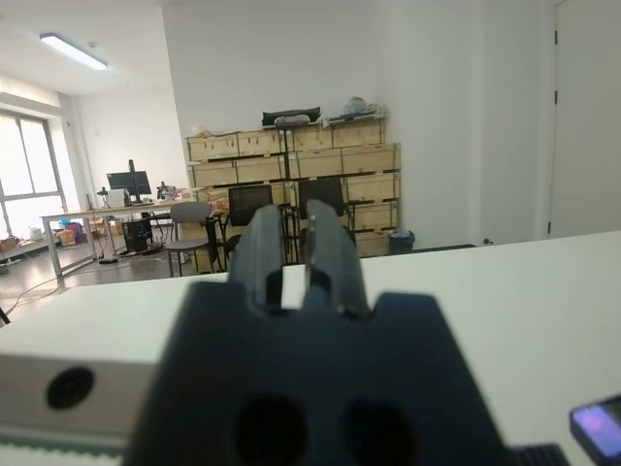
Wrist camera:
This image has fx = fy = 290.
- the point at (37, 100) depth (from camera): 170.2 inches.
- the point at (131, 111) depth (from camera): 182.9 inches.
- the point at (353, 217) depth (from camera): 113.4 inches.
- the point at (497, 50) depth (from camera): 85.0 inches.
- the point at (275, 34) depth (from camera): 107.7 inches.
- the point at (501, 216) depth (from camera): 93.2 inches.
